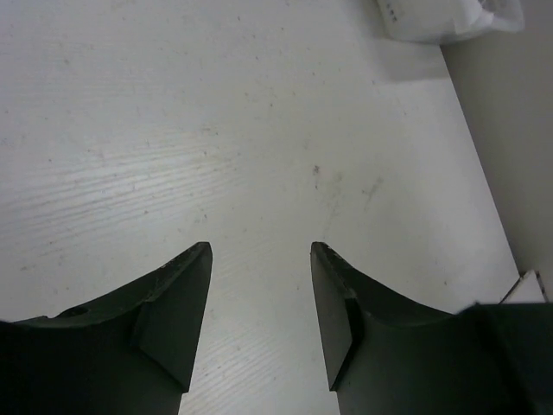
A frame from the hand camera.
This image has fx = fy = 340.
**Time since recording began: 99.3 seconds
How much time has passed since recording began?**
99.3 seconds have passed since recording began.

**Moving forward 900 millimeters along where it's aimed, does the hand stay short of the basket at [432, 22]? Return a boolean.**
false

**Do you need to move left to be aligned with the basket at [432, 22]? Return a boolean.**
false

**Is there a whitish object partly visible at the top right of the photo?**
Yes, a whitish object is partly visible at the top right.

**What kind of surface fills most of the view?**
It is a flat, pale surface with some scuffs and dark marks.

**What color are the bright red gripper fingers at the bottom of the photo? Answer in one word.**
Black

